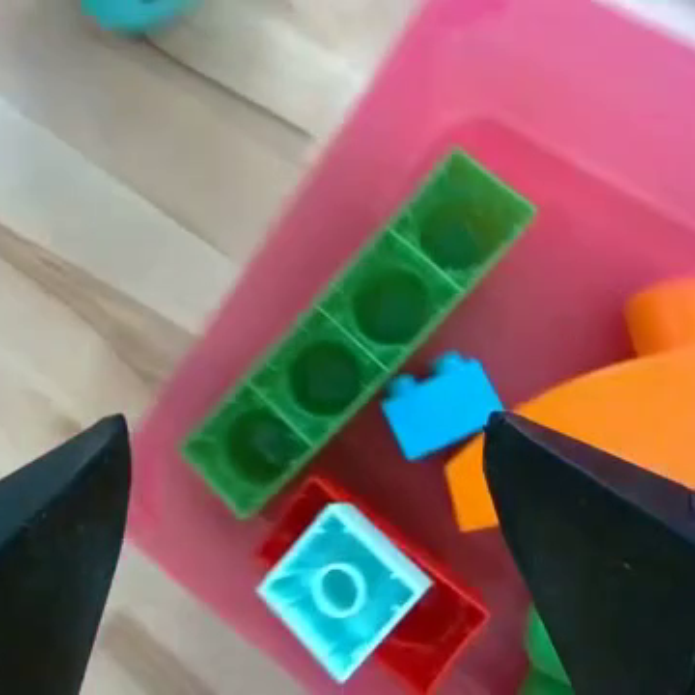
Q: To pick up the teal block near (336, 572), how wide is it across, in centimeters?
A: 3.2
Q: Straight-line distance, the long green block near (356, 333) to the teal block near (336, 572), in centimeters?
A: 7.1
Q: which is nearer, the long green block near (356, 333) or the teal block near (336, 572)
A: teal block
